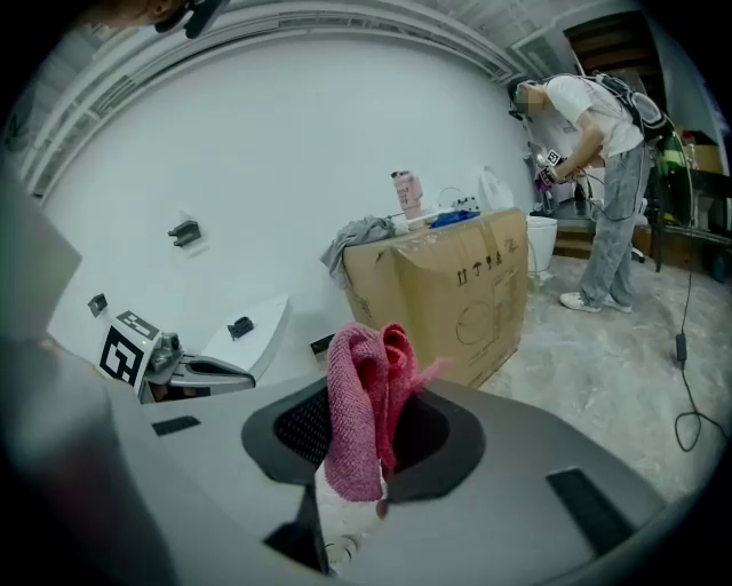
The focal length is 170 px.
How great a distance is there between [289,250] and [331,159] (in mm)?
608

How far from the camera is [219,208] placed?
0.745 m

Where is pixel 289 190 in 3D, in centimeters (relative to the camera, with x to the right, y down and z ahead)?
(-46.1, -56.2, 86.7)

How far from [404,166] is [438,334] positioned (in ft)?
3.868

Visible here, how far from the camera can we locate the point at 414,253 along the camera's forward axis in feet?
1.082

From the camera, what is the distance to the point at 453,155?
118.0 centimetres

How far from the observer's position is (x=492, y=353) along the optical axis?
522 millimetres

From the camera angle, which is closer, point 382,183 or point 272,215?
point 272,215

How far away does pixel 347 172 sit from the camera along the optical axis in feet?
3.114

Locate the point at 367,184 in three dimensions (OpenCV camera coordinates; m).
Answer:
(-0.015, -0.661, 1.011)

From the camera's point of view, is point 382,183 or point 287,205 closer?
point 287,205

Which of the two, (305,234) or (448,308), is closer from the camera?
(448,308)

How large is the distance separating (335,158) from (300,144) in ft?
0.763

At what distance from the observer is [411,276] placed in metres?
0.336

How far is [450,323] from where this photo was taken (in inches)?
15.84

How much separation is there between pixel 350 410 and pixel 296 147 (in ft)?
4.059

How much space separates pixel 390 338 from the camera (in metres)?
0.099
